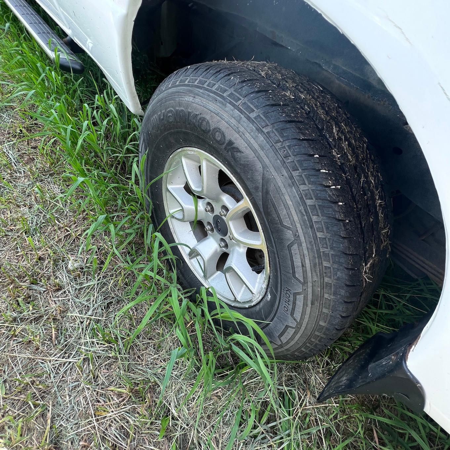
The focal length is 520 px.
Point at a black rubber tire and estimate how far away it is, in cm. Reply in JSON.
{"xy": [284, 190], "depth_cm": 118.8}
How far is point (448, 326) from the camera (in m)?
0.973
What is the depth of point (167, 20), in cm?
173.9
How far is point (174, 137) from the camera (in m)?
1.443
